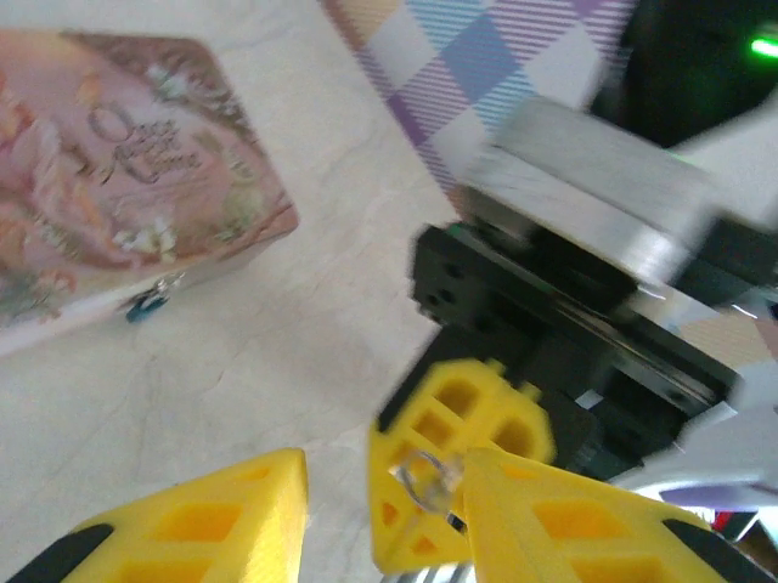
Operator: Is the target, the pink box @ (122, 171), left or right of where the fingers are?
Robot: left
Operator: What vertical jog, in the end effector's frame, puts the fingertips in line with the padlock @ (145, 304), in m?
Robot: 0.080 down
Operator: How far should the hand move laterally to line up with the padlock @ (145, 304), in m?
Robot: 0.165 to the left
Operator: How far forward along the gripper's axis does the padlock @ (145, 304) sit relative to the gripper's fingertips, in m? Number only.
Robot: 0.226
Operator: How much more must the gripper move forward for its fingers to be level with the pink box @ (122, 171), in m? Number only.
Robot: 0.247
